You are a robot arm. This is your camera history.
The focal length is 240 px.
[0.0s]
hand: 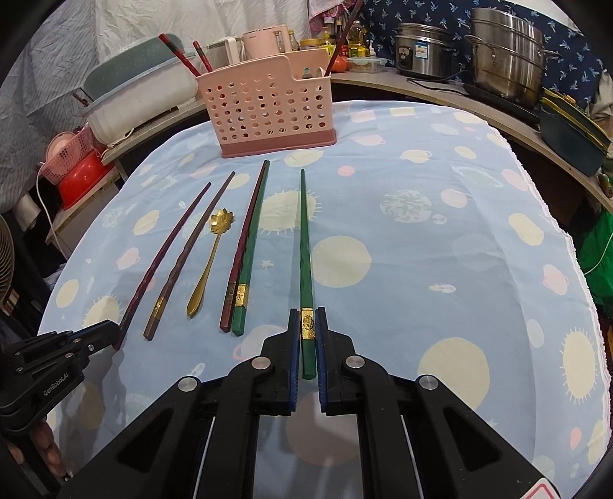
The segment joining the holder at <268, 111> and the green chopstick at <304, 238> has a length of 20.8 centimeters.
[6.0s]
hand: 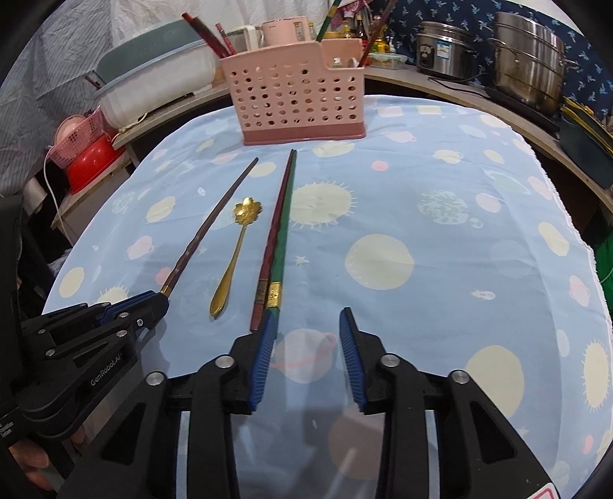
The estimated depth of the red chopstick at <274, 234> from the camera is 19.7 centimeters.
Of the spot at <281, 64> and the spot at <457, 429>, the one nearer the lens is the spot at <457, 429>.
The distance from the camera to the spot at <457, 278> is 14.8 centimeters.
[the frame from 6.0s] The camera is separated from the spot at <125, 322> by 11.0 centimeters.
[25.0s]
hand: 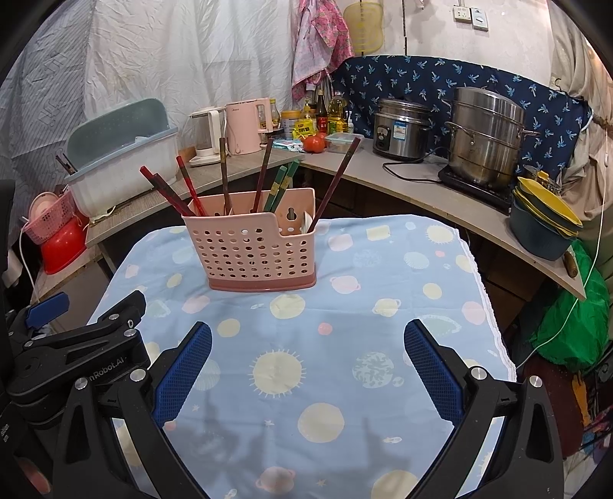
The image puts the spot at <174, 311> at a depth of 34.2 centimeters.
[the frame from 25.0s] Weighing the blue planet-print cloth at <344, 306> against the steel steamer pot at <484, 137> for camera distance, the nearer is the blue planet-print cloth.
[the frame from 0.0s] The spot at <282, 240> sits 20.9 centimeters from the camera.
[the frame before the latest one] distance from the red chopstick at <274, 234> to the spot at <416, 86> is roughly 65.4 centimeters
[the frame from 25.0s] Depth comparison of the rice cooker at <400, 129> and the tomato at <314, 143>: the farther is the tomato.
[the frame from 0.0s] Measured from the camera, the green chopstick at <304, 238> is 19.9 centimeters away.
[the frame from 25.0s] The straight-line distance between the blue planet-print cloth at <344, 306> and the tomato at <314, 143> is 80.7 centimeters.
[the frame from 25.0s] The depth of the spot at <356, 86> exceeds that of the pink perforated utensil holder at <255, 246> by 76.6 centimeters.
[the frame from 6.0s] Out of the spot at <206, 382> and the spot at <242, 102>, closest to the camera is the spot at <206, 382>.
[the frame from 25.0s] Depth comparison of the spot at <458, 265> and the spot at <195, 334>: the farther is the spot at <458, 265>.
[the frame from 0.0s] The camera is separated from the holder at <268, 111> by 28.0 centimeters.
